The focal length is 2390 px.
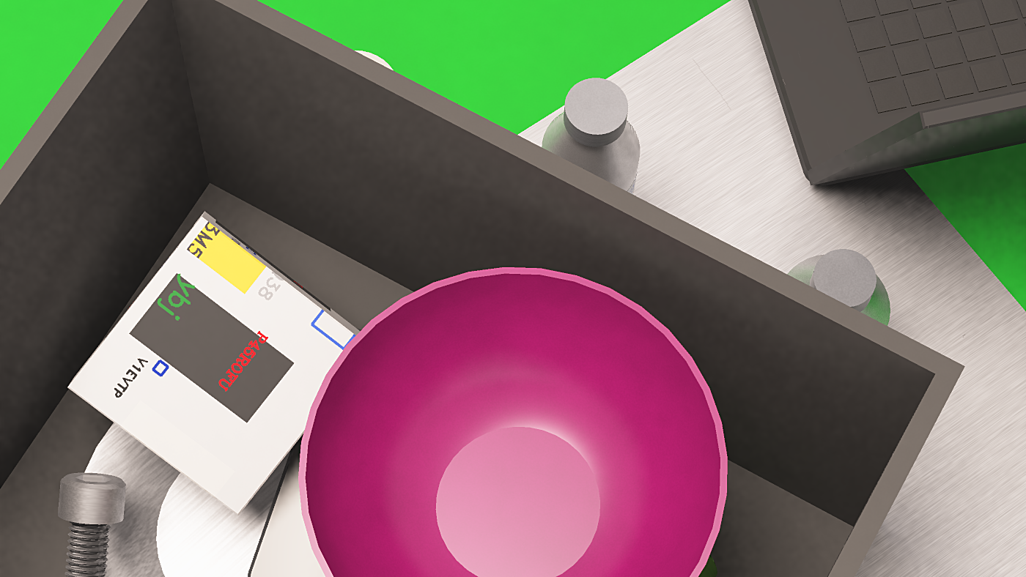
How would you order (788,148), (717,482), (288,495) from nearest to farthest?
1. (717,482)
2. (288,495)
3. (788,148)

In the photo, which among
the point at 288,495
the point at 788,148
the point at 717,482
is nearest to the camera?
the point at 717,482

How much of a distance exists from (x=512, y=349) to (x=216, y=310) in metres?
0.148

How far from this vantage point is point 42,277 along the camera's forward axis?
110.7 cm

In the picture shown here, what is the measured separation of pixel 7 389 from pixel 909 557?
0.453m

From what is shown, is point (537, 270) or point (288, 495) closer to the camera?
point (537, 270)

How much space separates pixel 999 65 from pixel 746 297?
33.2cm

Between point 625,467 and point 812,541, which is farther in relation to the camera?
point 812,541

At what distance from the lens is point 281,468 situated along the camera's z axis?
1201mm

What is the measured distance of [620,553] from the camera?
3.483 feet

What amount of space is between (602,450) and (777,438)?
115 mm

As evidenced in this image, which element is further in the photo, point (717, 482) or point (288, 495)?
point (288, 495)

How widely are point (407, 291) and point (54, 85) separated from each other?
8.93 inches

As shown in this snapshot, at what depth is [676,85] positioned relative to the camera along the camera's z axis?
1.299m

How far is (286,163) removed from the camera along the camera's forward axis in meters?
1.184

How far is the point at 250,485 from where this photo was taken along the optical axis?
1.137 metres

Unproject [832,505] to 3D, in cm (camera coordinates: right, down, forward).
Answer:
(16.0, 10.8, 119.1)

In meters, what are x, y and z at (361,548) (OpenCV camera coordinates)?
(-0.066, 0.114, 1.047)

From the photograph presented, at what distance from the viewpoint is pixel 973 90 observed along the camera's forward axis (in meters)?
1.290

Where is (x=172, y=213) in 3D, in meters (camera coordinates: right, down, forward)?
(-0.176, -0.039, 1.234)

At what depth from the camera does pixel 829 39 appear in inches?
51.15

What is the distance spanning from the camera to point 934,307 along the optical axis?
125.3 cm

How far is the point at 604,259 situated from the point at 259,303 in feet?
0.555
